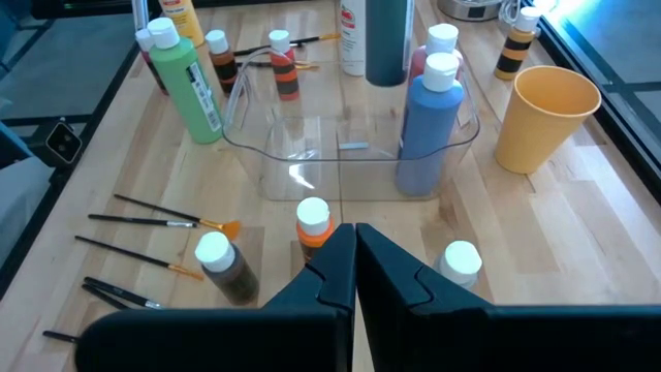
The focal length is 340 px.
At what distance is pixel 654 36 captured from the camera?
199.2 centimetres

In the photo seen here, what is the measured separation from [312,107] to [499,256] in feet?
1.047

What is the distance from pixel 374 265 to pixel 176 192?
15.70 inches

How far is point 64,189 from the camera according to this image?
434 millimetres

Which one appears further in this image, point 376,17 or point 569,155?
point 569,155

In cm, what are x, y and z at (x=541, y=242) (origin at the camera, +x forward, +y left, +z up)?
(35.5, -22.7, -6.3)

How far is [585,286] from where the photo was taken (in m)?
0.324

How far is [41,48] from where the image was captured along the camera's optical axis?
229.9 centimetres

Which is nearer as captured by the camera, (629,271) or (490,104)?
(629,271)

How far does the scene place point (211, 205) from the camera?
0.409 metres

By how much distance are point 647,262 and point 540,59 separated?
1.163 feet

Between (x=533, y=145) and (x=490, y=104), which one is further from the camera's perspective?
(x=490, y=104)

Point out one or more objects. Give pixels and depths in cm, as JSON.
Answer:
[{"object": "bottle", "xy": [384, 41], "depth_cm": 22.5}]

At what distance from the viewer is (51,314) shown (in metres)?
0.338

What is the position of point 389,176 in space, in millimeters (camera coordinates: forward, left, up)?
(346, -62, 7)

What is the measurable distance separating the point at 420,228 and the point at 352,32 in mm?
300

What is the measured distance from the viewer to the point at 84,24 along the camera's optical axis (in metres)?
2.469

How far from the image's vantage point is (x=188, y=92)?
40.1 centimetres
